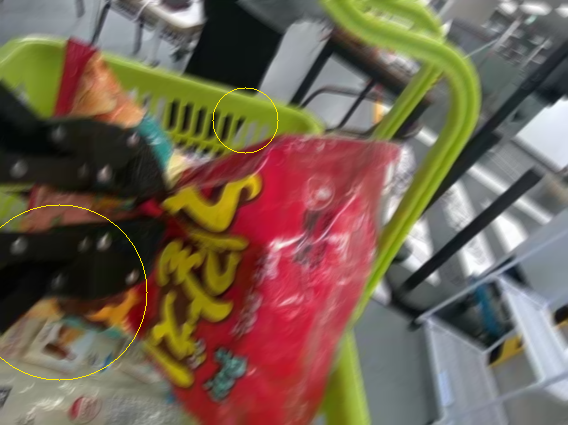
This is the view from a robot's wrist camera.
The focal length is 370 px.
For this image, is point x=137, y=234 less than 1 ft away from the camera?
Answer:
Yes
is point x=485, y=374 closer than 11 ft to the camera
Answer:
Yes
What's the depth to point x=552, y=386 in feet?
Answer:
Roughly 3.7 ft
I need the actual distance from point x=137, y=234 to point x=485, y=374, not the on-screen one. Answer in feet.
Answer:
Roughly 6.5 ft
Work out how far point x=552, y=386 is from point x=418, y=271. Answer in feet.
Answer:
Roughly 2.6 ft
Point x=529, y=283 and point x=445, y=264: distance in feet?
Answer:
Roughly 2.1 ft
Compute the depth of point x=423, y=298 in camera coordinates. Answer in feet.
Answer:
Roughly 6.3 ft
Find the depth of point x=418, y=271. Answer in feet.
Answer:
Roughly 6.1 ft
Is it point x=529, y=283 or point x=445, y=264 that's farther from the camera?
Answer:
Point x=445, y=264
